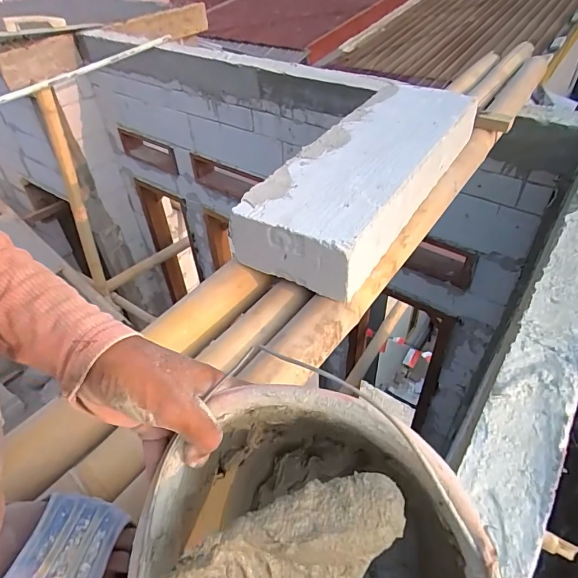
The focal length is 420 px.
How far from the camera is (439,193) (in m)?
0.774

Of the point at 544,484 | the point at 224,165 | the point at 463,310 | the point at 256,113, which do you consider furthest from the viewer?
the point at 224,165

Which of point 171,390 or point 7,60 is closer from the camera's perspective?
point 171,390

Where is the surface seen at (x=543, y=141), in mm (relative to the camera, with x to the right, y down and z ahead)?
(661, -384, 1088)

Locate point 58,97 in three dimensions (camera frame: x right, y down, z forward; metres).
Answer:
(-1.272, -1.055, 2.314)

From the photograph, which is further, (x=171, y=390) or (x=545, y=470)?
(x=545, y=470)

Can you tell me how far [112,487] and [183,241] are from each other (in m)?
2.427

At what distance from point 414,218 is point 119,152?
231.0 centimetres

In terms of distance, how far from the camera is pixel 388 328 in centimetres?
211.7

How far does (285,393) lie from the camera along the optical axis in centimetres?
29.5

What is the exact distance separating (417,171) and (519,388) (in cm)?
34.7

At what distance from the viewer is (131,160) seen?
99.62 inches

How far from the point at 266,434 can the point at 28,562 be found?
20.0 cm

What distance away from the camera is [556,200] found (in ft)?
3.863

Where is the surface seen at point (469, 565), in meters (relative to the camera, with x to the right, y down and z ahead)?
(0.110, 0.169, 0.256)

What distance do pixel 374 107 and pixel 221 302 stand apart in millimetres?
506

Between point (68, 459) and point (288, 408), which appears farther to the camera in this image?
point (68, 459)

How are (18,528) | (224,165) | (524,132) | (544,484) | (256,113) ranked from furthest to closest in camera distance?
1. (224,165)
2. (256,113)
3. (524,132)
4. (544,484)
5. (18,528)

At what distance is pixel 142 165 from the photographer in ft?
8.233

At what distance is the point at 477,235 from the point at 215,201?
4.567 ft

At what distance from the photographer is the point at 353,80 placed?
4.510 ft

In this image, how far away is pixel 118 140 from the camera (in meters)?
2.473

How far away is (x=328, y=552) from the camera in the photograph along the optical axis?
0.242 m
